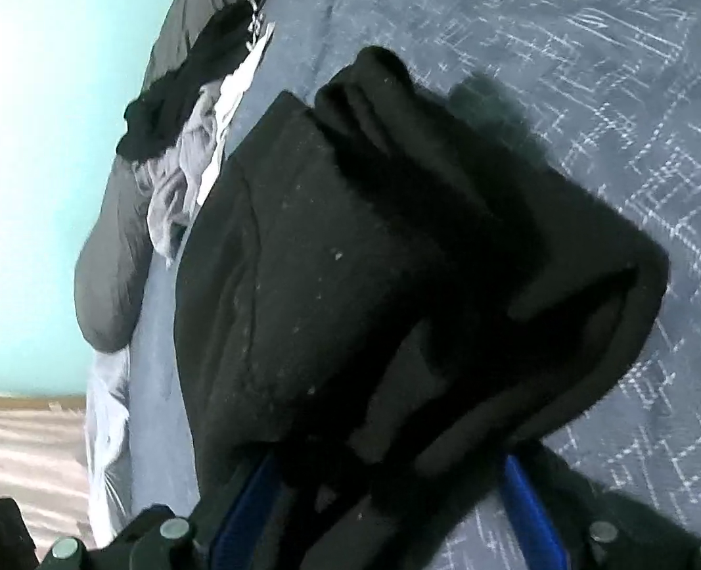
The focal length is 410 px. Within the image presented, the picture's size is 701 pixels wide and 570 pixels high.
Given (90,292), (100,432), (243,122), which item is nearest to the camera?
(243,122)

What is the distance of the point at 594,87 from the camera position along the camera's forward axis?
0.103 metres

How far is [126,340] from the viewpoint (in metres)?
1.261

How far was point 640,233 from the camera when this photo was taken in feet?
0.270

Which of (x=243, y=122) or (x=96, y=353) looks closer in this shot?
(x=243, y=122)

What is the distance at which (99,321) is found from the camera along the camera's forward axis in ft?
3.806

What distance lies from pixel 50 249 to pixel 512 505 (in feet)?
5.464

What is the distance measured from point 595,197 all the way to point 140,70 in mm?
1279

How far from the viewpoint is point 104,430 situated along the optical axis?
1301 mm

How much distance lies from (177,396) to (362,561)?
0.490 meters

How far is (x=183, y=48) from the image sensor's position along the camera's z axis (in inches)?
30.64

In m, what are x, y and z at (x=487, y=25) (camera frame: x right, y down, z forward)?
(0.060, -0.127, 0.158)

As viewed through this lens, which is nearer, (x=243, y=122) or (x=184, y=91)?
(x=243, y=122)

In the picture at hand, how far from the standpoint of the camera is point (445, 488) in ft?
0.374

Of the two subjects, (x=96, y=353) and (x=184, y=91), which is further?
(x=96, y=353)

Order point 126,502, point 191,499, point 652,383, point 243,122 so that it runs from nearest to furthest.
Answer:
point 652,383 → point 191,499 → point 243,122 → point 126,502

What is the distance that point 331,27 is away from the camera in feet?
1.061

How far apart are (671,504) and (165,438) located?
68.7cm

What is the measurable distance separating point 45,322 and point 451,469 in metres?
1.908

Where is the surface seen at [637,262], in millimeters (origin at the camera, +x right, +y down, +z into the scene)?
(65, -8, 77)

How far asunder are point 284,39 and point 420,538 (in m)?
0.534

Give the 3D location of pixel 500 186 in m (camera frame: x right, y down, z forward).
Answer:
(0.038, -0.026, 0.098)

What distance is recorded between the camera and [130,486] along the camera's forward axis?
1036 millimetres
